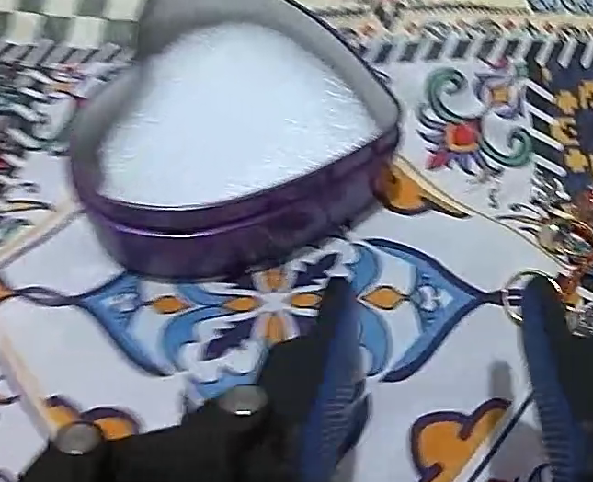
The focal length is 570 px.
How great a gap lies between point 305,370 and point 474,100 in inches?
5.87

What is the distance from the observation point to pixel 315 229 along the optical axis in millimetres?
176

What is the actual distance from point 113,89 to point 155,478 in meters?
0.129

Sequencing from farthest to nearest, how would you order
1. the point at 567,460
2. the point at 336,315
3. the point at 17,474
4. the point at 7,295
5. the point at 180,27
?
1. the point at 180,27
2. the point at 7,295
3. the point at 17,474
4. the point at 336,315
5. the point at 567,460

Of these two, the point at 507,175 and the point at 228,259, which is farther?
the point at 507,175

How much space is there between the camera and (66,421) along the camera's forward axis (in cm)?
14.0

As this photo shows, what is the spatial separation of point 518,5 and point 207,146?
0.470 ft

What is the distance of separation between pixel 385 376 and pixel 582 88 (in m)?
0.142

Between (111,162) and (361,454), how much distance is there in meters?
0.109

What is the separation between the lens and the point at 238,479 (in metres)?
0.073

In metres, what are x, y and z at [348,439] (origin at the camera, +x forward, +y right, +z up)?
(0.143, 0.011, -0.052)

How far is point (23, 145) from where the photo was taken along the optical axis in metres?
0.193

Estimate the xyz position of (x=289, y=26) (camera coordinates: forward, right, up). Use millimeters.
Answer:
(188, -5, 74)

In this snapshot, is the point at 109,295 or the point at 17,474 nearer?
the point at 17,474

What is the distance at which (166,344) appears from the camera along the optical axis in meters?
0.154

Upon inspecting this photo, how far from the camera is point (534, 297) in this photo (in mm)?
109

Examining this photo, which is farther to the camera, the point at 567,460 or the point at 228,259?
the point at 228,259

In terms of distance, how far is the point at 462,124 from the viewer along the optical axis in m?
0.204

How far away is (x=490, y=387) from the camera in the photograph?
15.2 cm

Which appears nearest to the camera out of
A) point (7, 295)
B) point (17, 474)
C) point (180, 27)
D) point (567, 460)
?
point (567, 460)

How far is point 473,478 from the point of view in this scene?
13.8 cm

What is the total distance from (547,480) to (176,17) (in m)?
0.193

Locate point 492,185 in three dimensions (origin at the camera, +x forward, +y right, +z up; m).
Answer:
(0.193, 0.070, 0.019)
